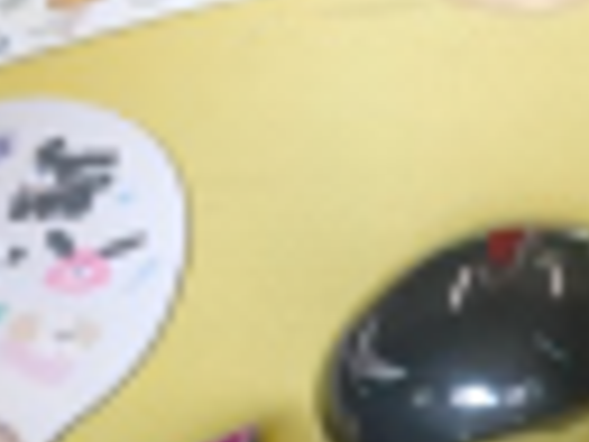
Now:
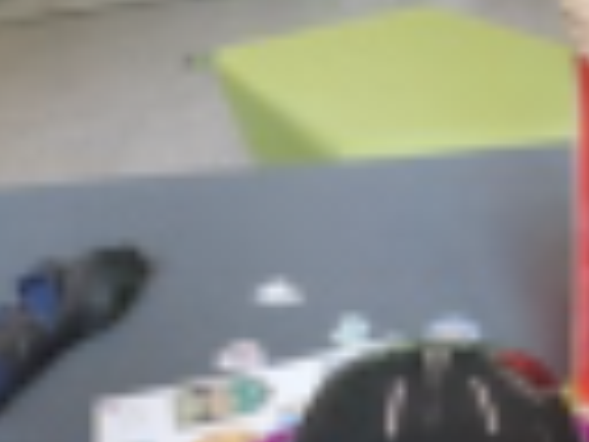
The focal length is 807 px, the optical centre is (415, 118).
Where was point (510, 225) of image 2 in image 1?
out of view
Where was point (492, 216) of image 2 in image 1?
out of view
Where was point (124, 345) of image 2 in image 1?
out of view
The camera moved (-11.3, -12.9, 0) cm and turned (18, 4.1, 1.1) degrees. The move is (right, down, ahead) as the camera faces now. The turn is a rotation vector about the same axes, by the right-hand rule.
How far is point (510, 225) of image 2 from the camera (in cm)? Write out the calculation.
In image 1: out of view, so can't triangulate
Estimated depth ≈ 75.3 cm
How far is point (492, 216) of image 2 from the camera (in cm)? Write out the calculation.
In image 1: out of view, so can't triangulate
Estimated depth ≈ 77.5 cm
